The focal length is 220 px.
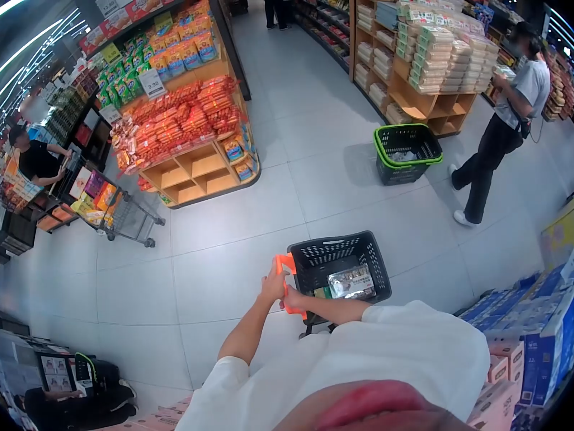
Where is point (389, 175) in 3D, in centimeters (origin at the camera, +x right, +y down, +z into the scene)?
(77.5, -29.1, 153.3)

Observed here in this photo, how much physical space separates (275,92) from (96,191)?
213.7 cm

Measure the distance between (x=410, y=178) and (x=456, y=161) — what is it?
0.637m

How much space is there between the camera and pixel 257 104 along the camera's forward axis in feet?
7.452

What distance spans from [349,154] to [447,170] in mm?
983

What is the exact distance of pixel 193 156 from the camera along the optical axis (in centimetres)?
164.1

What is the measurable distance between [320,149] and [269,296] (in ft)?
5.322

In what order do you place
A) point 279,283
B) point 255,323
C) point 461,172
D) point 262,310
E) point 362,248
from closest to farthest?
point 255,323, point 262,310, point 279,283, point 362,248, point 461,172

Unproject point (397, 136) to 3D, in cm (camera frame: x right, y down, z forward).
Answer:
(87.2, -60.1, 151.3)

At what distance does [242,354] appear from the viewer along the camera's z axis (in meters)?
0.424

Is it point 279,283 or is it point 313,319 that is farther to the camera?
point 313,319

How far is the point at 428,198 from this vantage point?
159.0 cm

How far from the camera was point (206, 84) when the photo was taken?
111.1cm

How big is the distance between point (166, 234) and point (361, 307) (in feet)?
5.938

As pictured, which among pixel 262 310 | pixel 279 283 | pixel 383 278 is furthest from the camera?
pixel 383 278

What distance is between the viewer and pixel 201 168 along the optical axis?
1.582m

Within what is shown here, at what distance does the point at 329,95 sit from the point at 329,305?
2.285 metres

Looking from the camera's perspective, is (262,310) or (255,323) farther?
(262,310)

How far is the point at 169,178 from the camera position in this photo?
1514 mm

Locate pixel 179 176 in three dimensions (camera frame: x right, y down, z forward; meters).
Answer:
(-0.791, -0.281, 1.492)

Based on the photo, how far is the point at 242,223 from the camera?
5.691 ft

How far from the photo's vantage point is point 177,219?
1.817m

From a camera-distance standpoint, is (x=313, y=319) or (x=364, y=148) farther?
(x=364, y=148)
